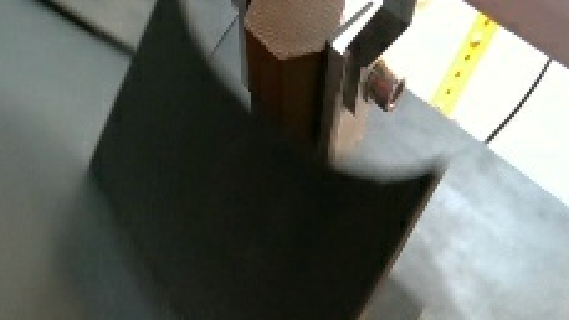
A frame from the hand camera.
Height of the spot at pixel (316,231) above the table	2 inches
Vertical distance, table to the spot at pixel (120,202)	0 inches
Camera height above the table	3 inches
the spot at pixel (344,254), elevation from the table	2 inches
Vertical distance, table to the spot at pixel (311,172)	2 inches
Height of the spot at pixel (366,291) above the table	2 inches
